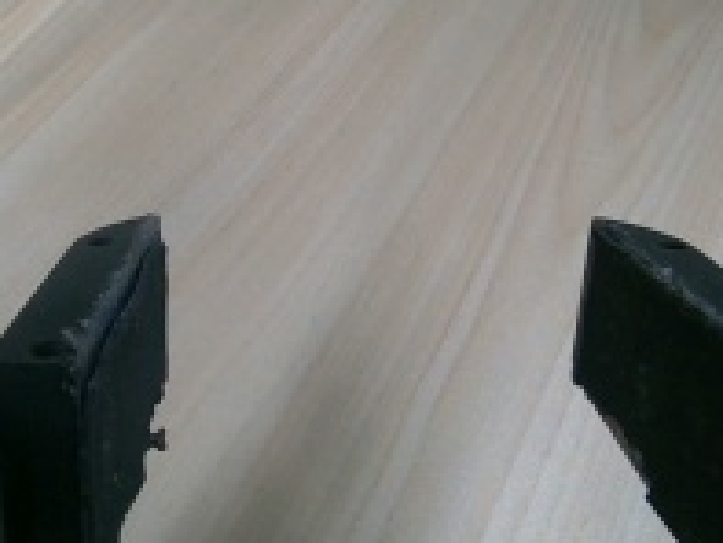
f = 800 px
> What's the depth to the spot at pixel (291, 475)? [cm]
15.7
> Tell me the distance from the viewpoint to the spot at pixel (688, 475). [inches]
3.2
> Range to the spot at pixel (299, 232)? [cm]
18.3
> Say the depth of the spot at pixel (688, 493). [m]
0.082
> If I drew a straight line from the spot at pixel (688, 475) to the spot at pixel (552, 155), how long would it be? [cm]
13.9
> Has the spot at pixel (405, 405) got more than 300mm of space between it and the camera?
No
